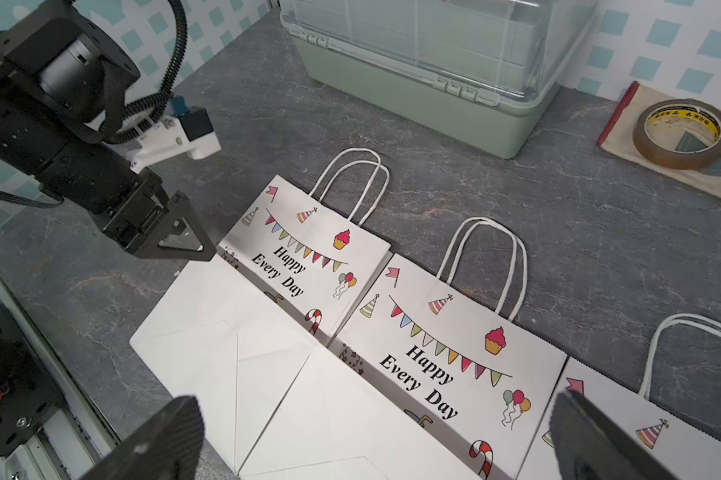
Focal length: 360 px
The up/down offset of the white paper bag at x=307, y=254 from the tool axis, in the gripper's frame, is 6.4 inches down.
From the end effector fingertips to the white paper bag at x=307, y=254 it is 15.4 inches.
